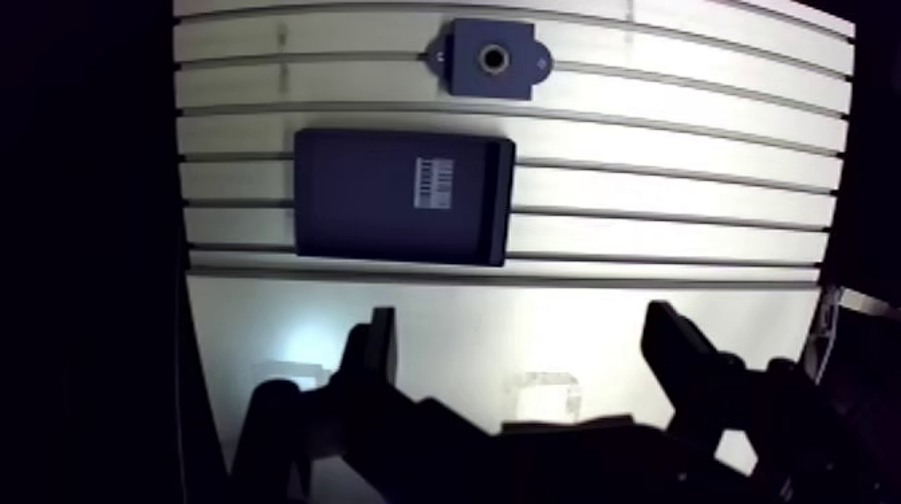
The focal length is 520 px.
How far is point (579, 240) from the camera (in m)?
0.53
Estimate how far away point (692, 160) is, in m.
0.50
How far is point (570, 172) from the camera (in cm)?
50.8
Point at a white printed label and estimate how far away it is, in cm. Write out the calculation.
Location: (433, 189)
Endpoints: (433, 158), (433, 208)
Size in pixels = 208 − 158 = 50 px
True size ≈ 5.0 cm
Depth = focal length × true size ÷ size in pixels = 520 × 5.0 ÷ 50 = 52.0 cm
